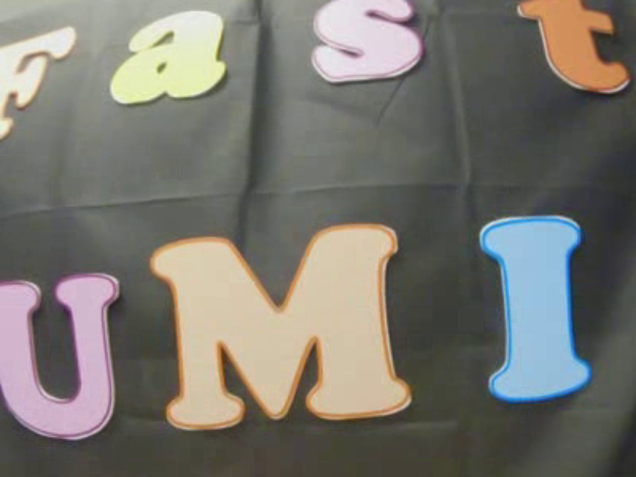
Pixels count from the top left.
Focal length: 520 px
The surface at (549,388) and the surface at (490,290) sit about 0.185 metres from each other.
The surface at (508,353) sits 0.676 metres from the camera.
The straight-line distance between the surface at (224,323) and the surface at (431,253) is 0.315 metres.
The picture puts the surface at (520,229) at a depth of 0.723 metres.
From the lens, the surface at (123,279) is about 0.767 metres away.
In this image, the depth of the surface at (549,388) is roughly 0.656 metres.
